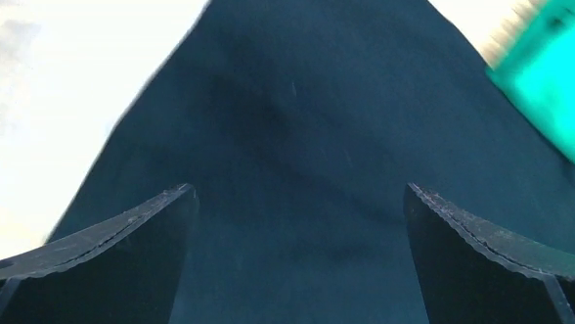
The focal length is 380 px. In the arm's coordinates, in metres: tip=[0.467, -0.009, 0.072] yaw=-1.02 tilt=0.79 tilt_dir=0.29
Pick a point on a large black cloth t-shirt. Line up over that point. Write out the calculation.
Large black cloth t-shirt: pixel (322, 90)
Where the gripper would land: (278, 168)
Gap right in the image ~ 0.023 m
Gap up in the image ~ 0.040 m
Image right, in the arm's axes = (cos(yaw), sin(yaw)) = (cos(-1.02), sin(-1.02)) = (0.523, -0.852)
Image up, in the arm's axes = (-sin(yaw), cos(yaw)) = (0.852, 0.523)
Move = gap right * image right + gap up * image up = 0.023 * (0.523, -0.852) + 0.040 * (0.852, 0.523) = (0.046, 0.001) m
Goal = tip + move = (0.467, -0.009) + (0.046, 0.001) = (0.513, -0.008) m
Length of the move = sqrt(0.046**2 + 0.001**2) = 0.046 m
Lined up before moving (within 0.02 m)? 0.046 >= 0.02, so no
